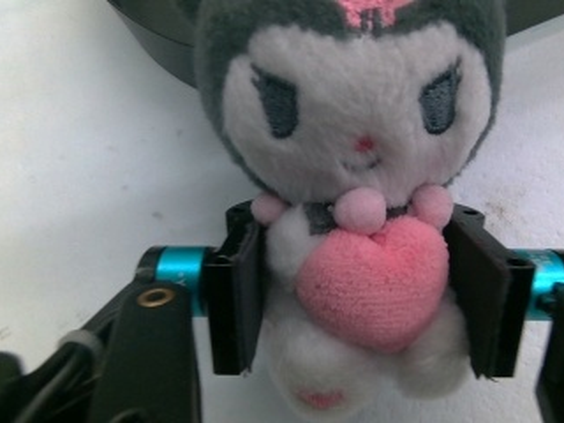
(1) How far apart are the surface at (127, 230) and the surface at (563, 208) in real space, point to point? No need to be exact. Say it as you would aloud.
Solution: one hundred forty millimetres
(2) I want to know how far the surface at (513, 191) is from the camera. No need to be exact. Say it as you would aloud.
Solution: one hundred seventeen millimetres
(3) The small plush doll seen at (363, 168) — depth? No need to be exact. Say it as you would aloud.
Solution: sixty-three millimetres
(4) Depth reading at the surface at (556, 261)? No need to be exact. Say it as you would aloud.
Solution: sixty-eight millimetres
(5) I need the actual distance from the surface at (235, 355) to the small plush doll seen at (363, 168), not the on-screen one. No need to be exact. Say it as you would aloud.
Solution: forty-one millimetres
(6) In the actual world, the surface at (289, 374) is how far from the surface at (508, 400)? No need to be exact. Say it as you would aloud.
Solution: seventy-one millimetres
